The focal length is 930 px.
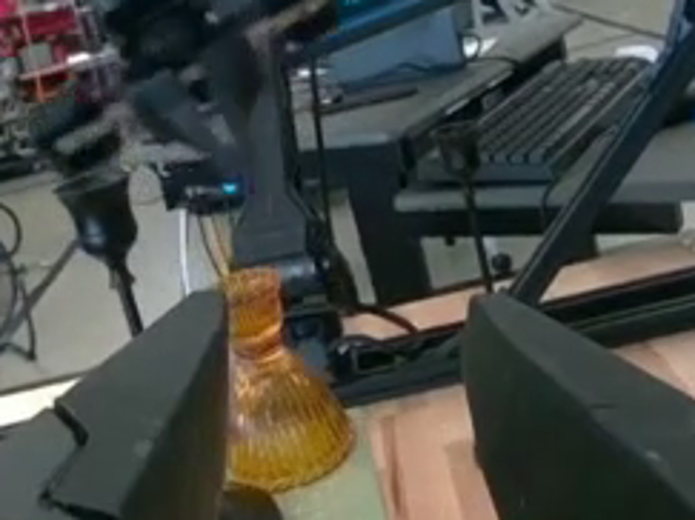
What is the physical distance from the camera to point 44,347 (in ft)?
10.643

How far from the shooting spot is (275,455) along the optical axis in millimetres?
437

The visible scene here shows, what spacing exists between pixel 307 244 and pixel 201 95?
259 mm

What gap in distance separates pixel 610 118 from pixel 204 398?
0.978 metres

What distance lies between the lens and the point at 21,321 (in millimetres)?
3534

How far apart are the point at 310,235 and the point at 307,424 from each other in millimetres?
308

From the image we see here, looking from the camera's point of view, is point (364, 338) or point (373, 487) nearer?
point (373, 487)

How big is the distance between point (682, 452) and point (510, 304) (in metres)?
0.037

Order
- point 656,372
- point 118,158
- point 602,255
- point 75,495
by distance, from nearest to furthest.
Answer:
1. point 75,495
2. point 118,158
3. point 656,372
4. point 602,255

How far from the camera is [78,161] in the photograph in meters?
0.520

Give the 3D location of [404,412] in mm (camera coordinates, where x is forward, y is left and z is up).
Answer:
(753, -43, -119)

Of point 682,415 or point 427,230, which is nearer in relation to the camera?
point 682,415

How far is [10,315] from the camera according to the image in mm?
3457

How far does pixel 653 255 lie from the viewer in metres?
0.861

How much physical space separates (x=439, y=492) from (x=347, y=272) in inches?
9.60

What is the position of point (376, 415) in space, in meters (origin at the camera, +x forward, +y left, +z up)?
(0.757, -0.021, -0.122)

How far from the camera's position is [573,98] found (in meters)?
1.099

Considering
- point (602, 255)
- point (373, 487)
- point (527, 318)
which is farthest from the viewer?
point (602, 255)

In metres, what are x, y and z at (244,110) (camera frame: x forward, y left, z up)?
(0.499, 0.057, 0.082)

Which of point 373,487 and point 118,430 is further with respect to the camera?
point 373,487

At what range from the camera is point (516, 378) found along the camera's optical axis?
0.303 ft

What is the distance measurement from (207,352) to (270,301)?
13.99 inches

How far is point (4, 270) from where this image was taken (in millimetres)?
3506
